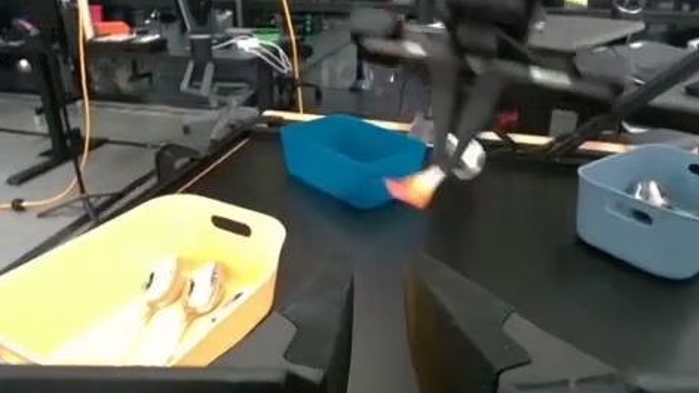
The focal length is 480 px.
The spot at (51, 11) is how far from the camera? (in centimeters) Round it.
212 centimeters, roughly.
Compute the depth of the spot at (376, 149) in camera coordinates. (in centimeters) Round it.
Around 71 centimeters.
distance from the spot at (51, 11) to the spoon @ (434, 178)? (in centimeters) Round it.
Best guess: 244 centimeters.
